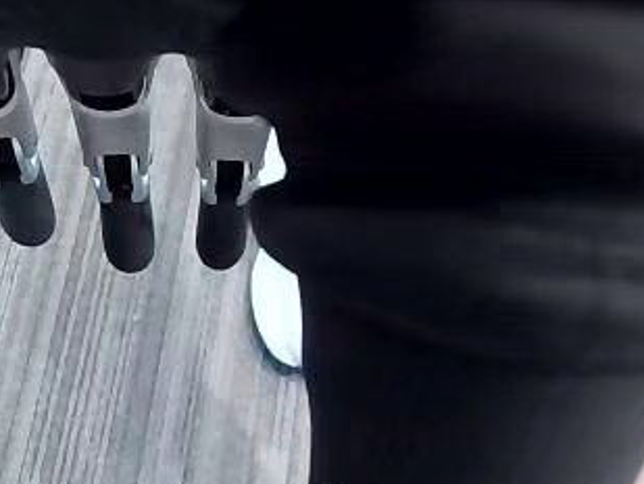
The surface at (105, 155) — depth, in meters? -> 0.149 m
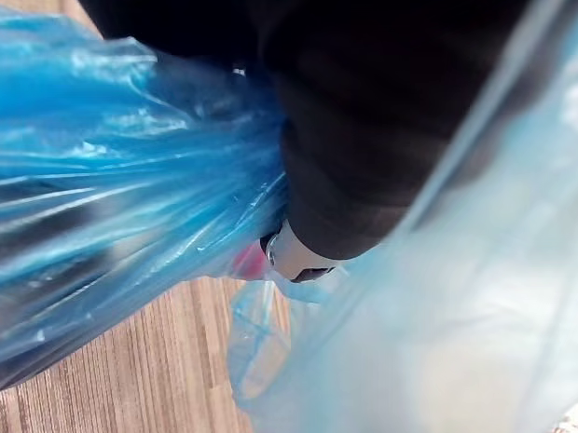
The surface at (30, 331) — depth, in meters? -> 0.089 m
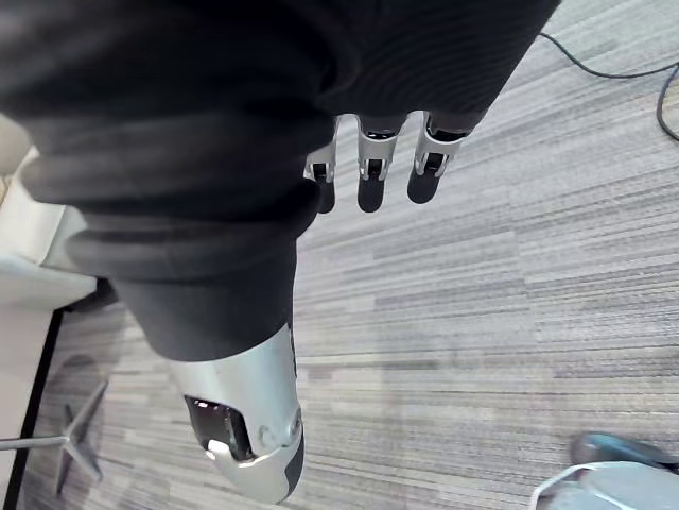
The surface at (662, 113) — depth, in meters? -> 0.510 m
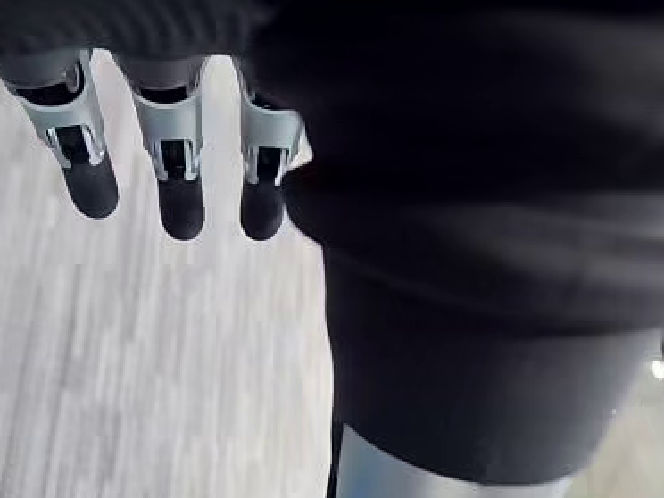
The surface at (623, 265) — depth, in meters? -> 0.054 m
